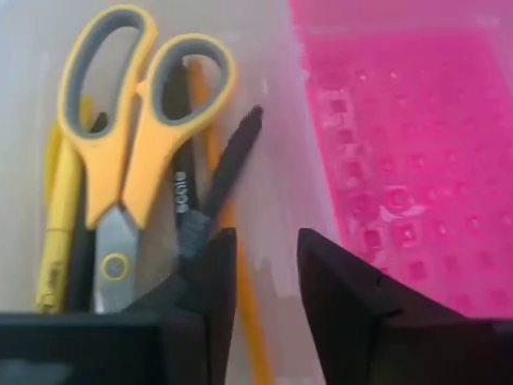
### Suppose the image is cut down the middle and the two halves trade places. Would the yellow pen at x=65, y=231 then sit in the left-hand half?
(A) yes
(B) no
B

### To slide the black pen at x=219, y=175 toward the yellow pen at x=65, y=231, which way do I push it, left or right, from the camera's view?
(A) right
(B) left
B

